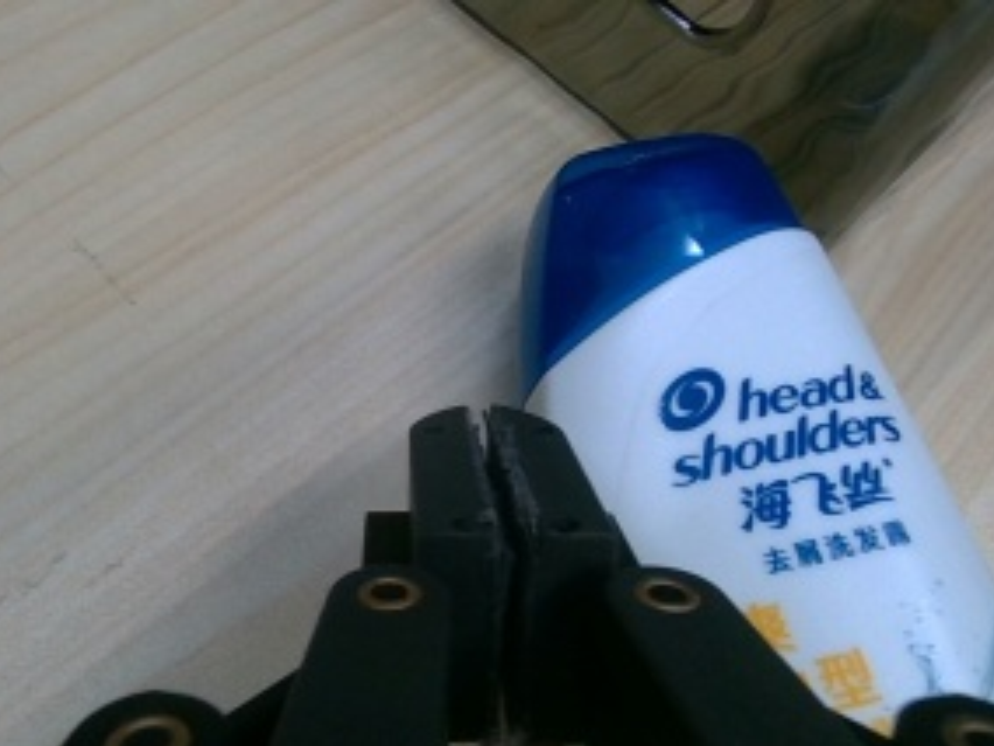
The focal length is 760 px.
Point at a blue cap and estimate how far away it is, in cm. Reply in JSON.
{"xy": [652, 201], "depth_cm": 11.3}
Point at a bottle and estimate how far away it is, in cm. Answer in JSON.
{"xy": [705, 373], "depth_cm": 10.2}
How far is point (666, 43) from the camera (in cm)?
14.1
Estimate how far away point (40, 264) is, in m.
0.14
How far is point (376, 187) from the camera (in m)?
0.15
